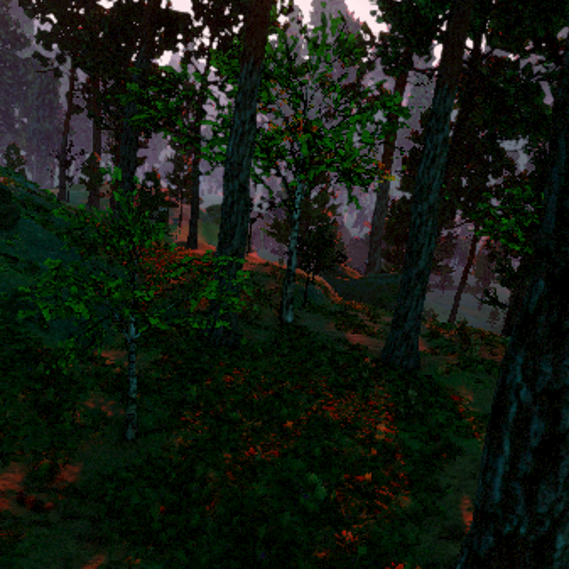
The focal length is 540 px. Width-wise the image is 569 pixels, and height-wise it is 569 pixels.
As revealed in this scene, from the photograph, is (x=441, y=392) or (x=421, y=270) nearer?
(x=441, y=392)

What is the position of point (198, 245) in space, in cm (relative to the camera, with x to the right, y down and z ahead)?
(-668, -283, 4232)

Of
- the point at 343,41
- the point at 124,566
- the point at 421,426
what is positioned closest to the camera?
the point at 124,566

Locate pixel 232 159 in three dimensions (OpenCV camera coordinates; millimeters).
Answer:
(-1653, -3850, 17485)

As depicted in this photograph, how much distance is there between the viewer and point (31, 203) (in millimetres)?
24324

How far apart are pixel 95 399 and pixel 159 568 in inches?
246

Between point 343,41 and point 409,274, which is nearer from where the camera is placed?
point 409,274

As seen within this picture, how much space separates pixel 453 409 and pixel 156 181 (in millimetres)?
30955

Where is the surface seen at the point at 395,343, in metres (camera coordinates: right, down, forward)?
(3.87, 2.12, 18.73)

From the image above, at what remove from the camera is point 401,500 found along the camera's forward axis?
10488 millimetres

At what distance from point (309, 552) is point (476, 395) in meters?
9.95

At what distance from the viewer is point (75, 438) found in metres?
11.0

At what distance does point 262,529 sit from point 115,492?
290 cm

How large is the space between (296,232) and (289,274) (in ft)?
5.90

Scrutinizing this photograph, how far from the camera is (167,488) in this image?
993 centimetres

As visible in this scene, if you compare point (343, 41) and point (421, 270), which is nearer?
point (421, 270)

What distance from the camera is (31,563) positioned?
7393 millimetres

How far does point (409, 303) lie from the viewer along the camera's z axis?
60.6 feet

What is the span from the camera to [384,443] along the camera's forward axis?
12.6 metres

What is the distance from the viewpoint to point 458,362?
61.6 ft

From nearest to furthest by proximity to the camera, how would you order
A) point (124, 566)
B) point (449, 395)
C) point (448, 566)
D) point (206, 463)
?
1. point (124, 566)
2. point (448, 566)
3. point (206, 463)
4. point (449, 395)

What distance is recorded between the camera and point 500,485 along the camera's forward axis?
2752 millimetres

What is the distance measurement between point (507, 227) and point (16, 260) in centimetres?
1718
